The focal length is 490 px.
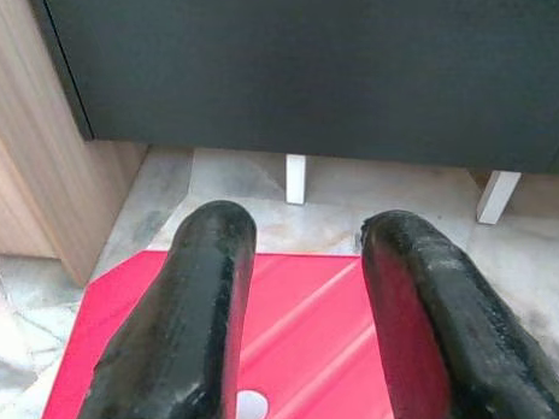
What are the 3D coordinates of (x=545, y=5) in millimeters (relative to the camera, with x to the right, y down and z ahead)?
(321, -247, 592)

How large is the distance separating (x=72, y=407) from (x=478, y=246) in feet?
2.711

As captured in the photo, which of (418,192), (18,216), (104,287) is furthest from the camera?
(418,192)

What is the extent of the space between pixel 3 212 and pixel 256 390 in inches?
23.99

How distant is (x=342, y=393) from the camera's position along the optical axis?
1.004ft

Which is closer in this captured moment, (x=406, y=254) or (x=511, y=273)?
(x=406, y=254)

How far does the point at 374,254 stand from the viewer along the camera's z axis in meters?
0.093

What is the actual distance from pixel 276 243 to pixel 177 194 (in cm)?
25.6

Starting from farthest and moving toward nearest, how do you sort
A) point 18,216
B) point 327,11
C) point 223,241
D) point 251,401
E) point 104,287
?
point 18,216, point 327,11, point 104,287, point 251,401, point 223,241

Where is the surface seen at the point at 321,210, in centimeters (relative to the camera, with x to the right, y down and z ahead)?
(8.4, 0.2, 101.4)

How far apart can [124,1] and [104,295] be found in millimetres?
449

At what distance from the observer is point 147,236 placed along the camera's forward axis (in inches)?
38.31

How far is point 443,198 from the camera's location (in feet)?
3.387

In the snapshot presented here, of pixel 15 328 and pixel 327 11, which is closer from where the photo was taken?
pixel 327 11

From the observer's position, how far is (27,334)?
82.1cm

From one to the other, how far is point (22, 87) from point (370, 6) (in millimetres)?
479

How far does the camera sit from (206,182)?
1077 mm

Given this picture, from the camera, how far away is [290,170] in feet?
3.125

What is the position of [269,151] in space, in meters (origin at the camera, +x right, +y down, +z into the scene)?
(-0.019, -0.096, 0.812)

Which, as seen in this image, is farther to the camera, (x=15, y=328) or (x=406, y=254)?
(x=15, y=328)

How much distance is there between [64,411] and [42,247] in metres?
0.569

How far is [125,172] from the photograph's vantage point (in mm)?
1010

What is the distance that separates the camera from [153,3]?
2.123 feet
